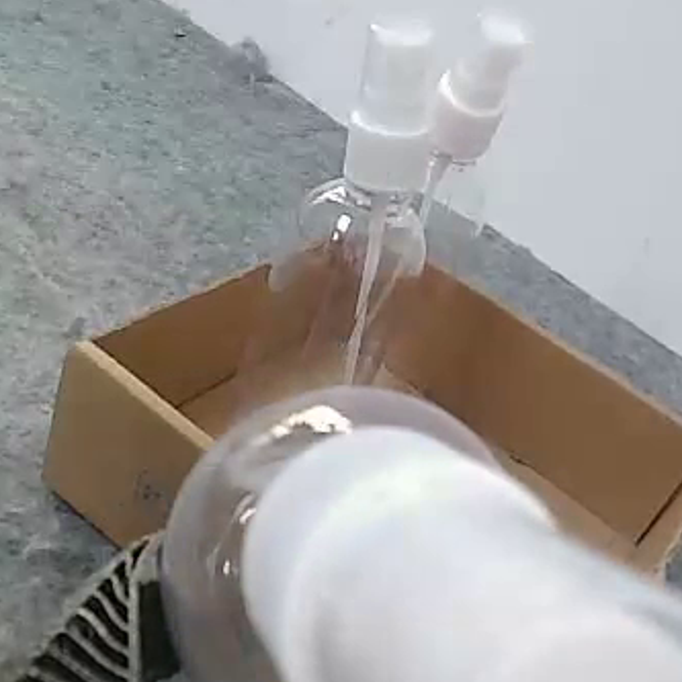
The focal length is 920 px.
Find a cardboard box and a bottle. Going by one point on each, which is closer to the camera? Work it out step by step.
Cardboard box: pixel (611, 441), depth ≈ 33.8 cm
Bottle: pixel (347, 267), depth ≈ 27.4 cm
Compare the depths: 27.4 < 33.8
Answer: bottle
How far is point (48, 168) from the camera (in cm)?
40.9
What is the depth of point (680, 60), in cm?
43.9
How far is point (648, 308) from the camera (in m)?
0.486
